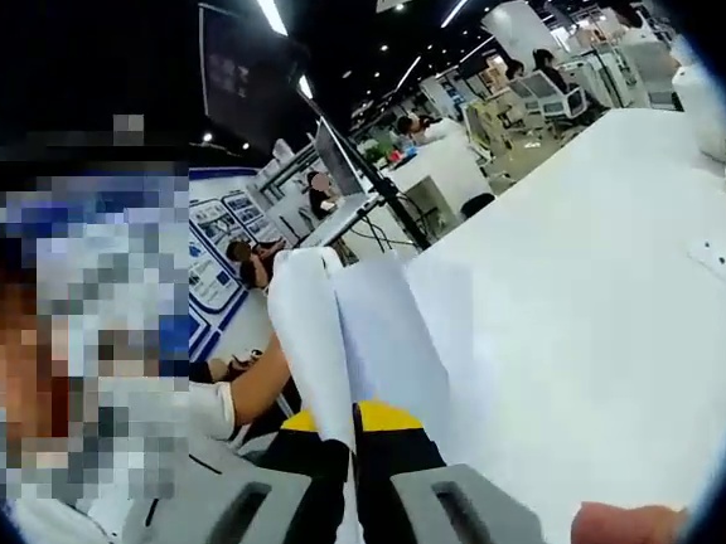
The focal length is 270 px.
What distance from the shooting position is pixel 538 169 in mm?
675

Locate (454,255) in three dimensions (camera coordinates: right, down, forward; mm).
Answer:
(236, -45, 657)

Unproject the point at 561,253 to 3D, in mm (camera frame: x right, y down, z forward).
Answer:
(368, -38, 390)

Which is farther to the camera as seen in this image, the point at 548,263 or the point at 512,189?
the point at 512,189

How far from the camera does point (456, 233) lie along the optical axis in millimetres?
739

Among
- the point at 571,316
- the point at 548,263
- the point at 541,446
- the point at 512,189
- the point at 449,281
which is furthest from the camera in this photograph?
the point at 512,189

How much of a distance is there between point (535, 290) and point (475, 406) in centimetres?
22.1

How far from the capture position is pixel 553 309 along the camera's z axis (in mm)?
328

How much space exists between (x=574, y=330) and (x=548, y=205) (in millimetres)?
375

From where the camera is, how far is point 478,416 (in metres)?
0.288

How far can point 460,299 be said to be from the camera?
0.507 metres

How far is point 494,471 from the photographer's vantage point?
209 millimetres

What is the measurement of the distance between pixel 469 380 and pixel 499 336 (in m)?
0.086

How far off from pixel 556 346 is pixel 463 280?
286 mm

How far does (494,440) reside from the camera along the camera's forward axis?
0.244m

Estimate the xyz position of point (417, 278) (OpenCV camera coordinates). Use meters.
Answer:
(0.144, 0.018, 0.687)

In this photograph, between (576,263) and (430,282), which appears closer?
(576,263)

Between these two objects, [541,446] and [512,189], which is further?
[512,189]

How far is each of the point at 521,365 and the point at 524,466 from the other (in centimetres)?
14.5

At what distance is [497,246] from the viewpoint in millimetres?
555

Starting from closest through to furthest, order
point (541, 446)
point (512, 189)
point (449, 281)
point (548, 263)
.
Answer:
point (541, 446), point (548, 263), point (449, 281), point (512, 189)

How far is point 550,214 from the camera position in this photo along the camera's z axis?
49.1 cm

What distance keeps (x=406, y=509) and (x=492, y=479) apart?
0.881 feet
